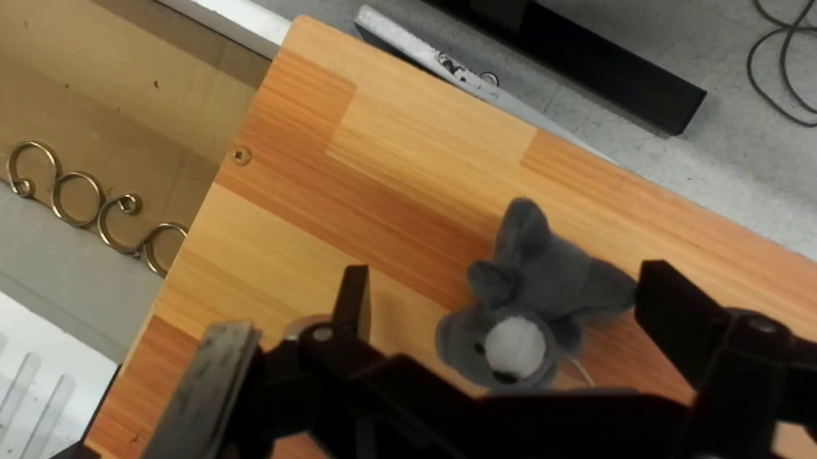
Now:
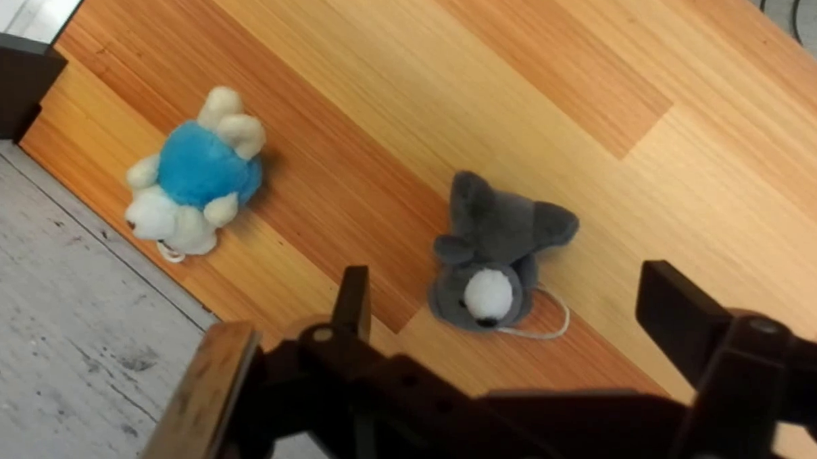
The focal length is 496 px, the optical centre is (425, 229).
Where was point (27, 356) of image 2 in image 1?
out of view
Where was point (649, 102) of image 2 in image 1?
hidden
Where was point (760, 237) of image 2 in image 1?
out of view
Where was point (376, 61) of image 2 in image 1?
hidden
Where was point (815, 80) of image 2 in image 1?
out of view
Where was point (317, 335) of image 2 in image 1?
on the gripper
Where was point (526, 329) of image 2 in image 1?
out of view
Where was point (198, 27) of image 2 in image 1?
hidden
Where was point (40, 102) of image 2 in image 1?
out of view
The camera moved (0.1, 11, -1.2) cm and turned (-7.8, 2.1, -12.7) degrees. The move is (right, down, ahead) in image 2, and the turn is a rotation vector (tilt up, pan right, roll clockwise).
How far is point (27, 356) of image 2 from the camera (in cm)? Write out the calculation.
Match in image 1: out of view, so can't triangulate
Depth ≈ 15.7 cm
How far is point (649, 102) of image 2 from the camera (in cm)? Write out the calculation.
Match in image 1: hidden, so can't triangulate
Depth ≈ 20.9 cm
